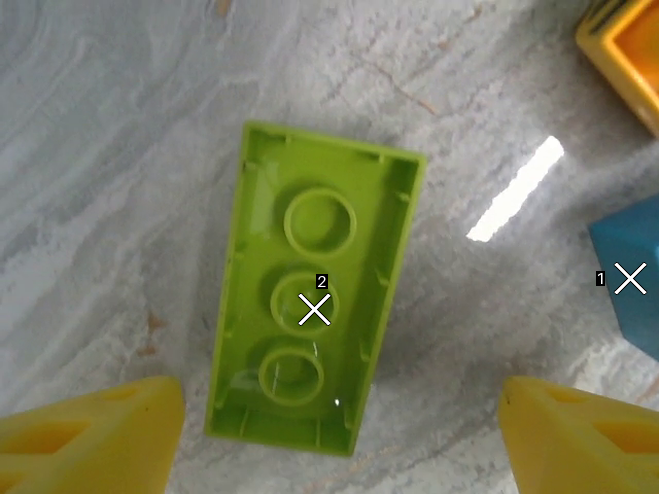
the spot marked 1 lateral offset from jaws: 5.8 cm to the right.
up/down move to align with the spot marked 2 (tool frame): 2.5 cm up.
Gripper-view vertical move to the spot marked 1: Up.
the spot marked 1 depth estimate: 8.0 cm.
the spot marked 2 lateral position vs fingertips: 0.5 cm to the left.
